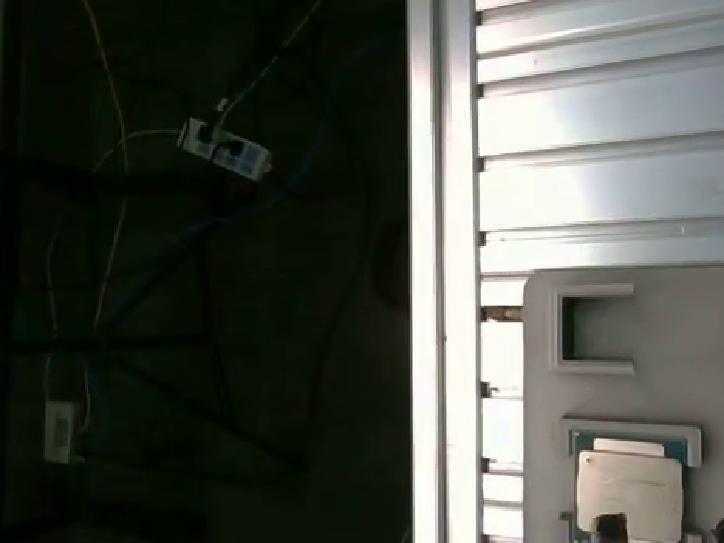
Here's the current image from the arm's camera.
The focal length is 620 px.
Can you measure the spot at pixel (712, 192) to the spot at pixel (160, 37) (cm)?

121.0 cm

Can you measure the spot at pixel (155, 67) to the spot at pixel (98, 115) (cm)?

16.3 cm

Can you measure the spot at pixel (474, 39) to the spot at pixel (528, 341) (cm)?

14.6 cm

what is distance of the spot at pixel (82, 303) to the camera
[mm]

1230 mm

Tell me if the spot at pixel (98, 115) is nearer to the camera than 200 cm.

yep

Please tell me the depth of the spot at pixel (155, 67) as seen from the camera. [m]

1.247 m

